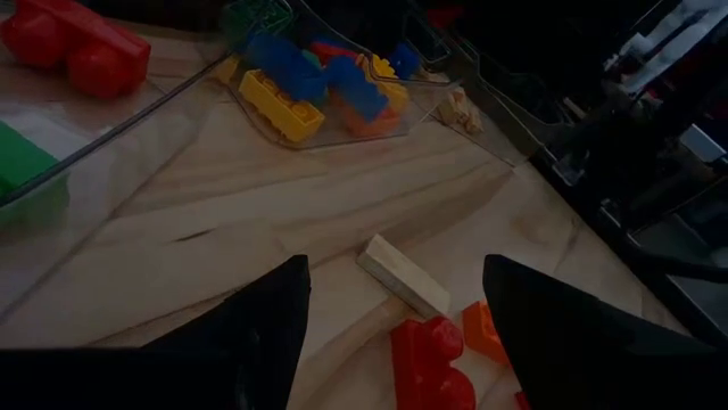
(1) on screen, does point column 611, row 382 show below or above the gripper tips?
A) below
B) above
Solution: A) below
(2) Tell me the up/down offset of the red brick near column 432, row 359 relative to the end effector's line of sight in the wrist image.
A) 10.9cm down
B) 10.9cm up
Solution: A) 10.9cm down
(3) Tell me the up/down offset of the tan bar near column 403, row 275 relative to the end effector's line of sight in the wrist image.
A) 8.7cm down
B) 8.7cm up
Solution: A) 8.7cm down
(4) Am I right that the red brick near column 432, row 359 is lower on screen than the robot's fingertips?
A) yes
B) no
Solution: A) yes
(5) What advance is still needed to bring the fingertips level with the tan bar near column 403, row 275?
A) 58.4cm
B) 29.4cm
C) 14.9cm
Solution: C) 14.9cm
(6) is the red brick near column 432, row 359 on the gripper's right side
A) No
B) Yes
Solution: B) Yes
